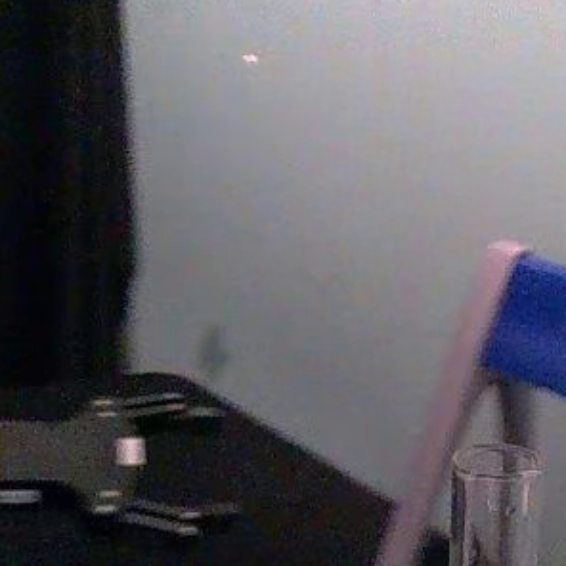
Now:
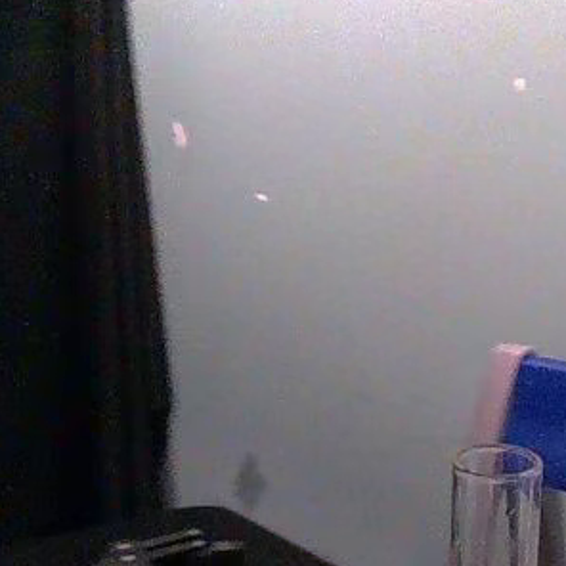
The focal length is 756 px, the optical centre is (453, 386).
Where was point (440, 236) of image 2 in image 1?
[439, 121]
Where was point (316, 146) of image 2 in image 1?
[314, 8]
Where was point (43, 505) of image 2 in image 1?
[2, 358]
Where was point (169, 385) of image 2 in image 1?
[137, 247]
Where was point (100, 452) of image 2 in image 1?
[63, 309]
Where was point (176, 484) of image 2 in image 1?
[137, 348]
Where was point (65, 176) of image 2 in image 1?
[33, 8]
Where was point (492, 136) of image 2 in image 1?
[505, 21]
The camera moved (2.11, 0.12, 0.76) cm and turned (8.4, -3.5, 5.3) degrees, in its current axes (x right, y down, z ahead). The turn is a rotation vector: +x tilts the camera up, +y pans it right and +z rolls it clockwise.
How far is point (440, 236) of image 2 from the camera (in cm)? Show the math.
Same point in image 1: (439, 121)
Lens distortion: small
Without the rotation = (439, 121) rotated by (-8.4, 3.5, -5.3) degrees = (466, 240)
Disparity in x = 466 − 440 = 26 px
Pixels from centre = 466 − 453 = 13 px
Depth = (focal length × move right − pixels from centre × move ahead) ÷ disparity = (756 × 2.11 − 13 × 0.76) ÷ 26 = (1595.16 − 9.88) ÷ 26 = 1585.28 ÷ 26 = 61.0 cm
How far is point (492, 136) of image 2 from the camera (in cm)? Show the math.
Same point in image 1: (505, 21)
Lens distortion: small
Without the rotation = (505, 21) rotated by (-8.4, 3.5, -5.3) degrees = (520, 143)
Disparity in x = 520 − 492 = 28 px
Pixels from centre = 520 − 453 = 67 px
Depth = (focal length × move right − pixels from centre × move ahead) ÷ disparity = (756 × 2.11 − 67 × 0.76) ÷ 28 = (1595.16 − 50.92) ÷ 28 = 1544.24 ÷ 28 = 55.2 cm
